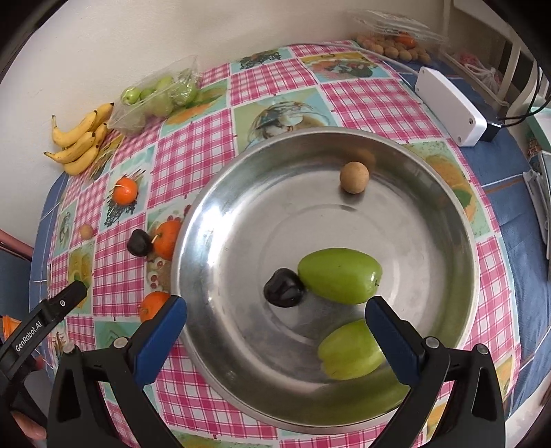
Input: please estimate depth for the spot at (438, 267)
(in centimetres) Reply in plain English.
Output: The z-distance from the camera to the spot at (438, 267) is 12.9 cm.
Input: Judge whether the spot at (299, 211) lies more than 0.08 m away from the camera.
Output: yes
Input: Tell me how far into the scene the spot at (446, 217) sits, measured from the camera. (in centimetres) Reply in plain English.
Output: The estimated depth of the spot at (446, 217) from the camera is 12.4 cm.
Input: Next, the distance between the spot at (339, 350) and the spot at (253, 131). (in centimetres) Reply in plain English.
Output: Taking depth into account, the spot at (339, 350) and the spot at (253, 131) are 22.7 cm apart.
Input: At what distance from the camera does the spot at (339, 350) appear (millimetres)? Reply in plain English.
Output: The depth of the spot at (339, 350) is 110 mm.
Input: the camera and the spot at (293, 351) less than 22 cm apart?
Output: yes
